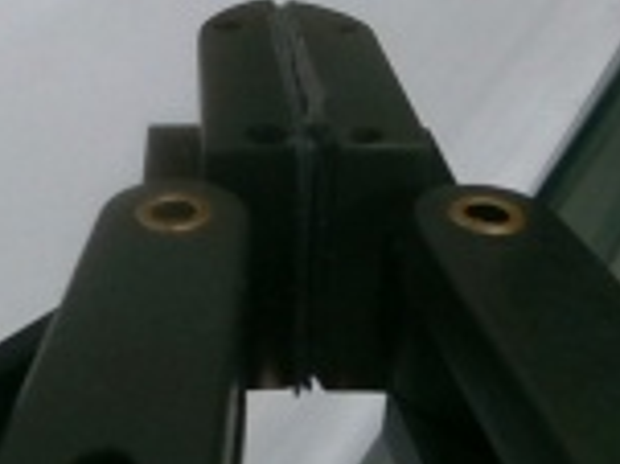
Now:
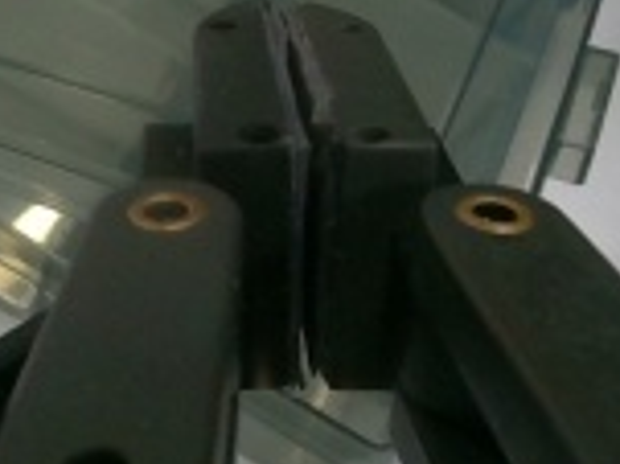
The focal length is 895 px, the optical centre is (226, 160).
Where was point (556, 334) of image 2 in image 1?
on the gripper
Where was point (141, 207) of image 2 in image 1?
on the gripper
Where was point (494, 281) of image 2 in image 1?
on the gripper
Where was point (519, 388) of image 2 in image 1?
on the gripper
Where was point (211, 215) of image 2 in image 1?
on the gripper
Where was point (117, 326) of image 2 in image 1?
on the gripper
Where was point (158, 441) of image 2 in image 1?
on the gripper
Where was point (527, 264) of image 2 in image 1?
on the gripper
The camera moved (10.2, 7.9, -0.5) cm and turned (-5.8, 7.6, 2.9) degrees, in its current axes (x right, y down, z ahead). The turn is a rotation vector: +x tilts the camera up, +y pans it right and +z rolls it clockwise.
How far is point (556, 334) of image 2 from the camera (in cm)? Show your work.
Same point in image 1: it moves with the camera, so can't triangulate
Depth ≈ 6.6 cm
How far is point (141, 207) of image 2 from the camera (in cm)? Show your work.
Same point in image 1: it moves with the camera, so can't triangulate
Depth ≈ 8.2 cm
